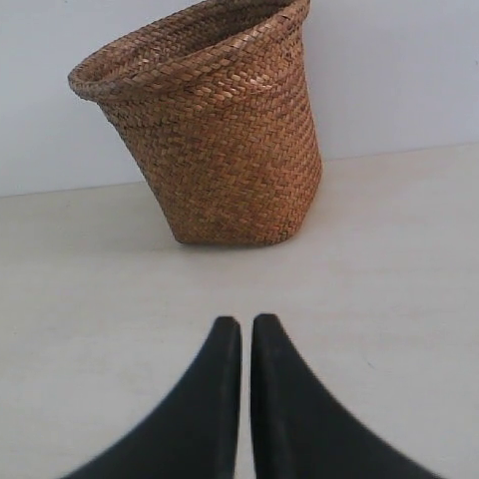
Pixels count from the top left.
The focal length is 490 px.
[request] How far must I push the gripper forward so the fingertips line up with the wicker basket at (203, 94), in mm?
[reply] The wicker basket at (203, 94): 348 millimetres.
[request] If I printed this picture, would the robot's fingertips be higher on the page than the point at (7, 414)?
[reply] Yes.
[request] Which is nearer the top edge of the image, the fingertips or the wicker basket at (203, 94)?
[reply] The wicker basket at (203, 94) is closer to the top edge than the fingertips.
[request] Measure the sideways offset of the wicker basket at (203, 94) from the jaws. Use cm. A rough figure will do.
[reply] Looks like 3 centimetres left.
